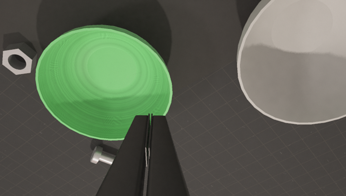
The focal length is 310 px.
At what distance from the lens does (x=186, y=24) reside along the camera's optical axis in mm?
421

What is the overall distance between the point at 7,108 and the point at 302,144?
51.0cm

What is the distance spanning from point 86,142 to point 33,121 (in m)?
0.096

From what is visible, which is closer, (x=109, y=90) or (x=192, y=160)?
(x=109, y=90)

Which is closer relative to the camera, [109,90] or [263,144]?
[109,90]

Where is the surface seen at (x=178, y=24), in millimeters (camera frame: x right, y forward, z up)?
(8, 421, 100)

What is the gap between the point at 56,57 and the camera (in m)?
0.420

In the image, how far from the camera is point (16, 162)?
58.7 centimetres

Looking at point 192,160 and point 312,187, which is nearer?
point 192,160

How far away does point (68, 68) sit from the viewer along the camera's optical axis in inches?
17.59

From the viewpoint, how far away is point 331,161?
1.904 feet

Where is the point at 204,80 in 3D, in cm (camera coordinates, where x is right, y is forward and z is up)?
(4.9, 47.6, 2.7)

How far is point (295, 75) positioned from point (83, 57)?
307 millimetres

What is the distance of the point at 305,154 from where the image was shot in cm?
56.9

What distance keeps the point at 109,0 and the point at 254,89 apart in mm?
223

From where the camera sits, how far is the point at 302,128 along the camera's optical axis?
20.96 inches

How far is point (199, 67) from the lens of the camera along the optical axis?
46.1 centimetres
